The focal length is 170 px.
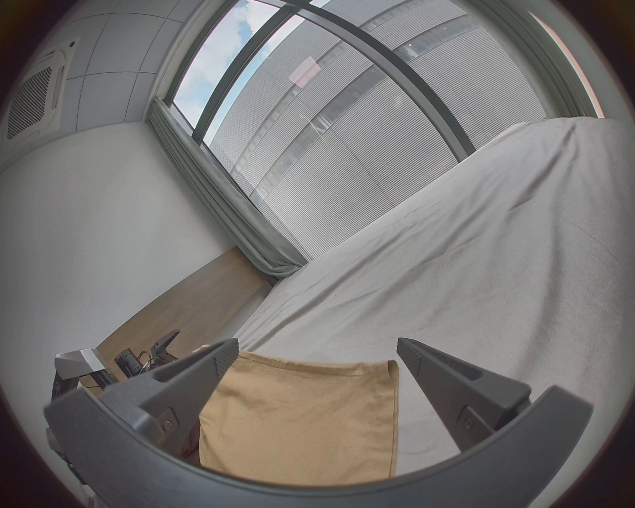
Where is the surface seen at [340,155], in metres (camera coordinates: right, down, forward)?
(0.151, -0.632, 1.005)

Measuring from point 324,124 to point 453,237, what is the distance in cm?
105.6

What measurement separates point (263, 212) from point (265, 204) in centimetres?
7.3

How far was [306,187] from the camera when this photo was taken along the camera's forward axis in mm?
1171

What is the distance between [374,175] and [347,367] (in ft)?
3.47

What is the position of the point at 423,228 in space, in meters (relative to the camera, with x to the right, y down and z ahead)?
(0.303, -0.074, 0.440)

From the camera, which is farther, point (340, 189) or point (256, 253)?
point (256, 253)

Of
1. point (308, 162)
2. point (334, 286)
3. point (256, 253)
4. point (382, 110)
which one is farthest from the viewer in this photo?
point (256, 253)

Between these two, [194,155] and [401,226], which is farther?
[194,155]

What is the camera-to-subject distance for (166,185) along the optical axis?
114.3 centimetres

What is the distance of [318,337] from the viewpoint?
0.37 metres

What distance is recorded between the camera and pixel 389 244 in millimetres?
522

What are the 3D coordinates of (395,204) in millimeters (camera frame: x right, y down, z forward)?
(495, -319, 1011)

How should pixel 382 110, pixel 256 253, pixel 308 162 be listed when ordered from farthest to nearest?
pixel 256 253 > pixel 308 162 > pixel 382 110

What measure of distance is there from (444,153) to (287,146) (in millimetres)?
1033

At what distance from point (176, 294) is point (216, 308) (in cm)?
26.4

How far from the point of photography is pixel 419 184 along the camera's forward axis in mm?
908

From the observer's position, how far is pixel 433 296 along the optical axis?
234 mm

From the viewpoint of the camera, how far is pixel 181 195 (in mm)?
1221

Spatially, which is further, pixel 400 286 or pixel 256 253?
pixel 256 253

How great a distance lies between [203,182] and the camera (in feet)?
3.88

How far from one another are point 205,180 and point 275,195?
616 millimetres

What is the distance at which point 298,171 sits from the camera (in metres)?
1.14
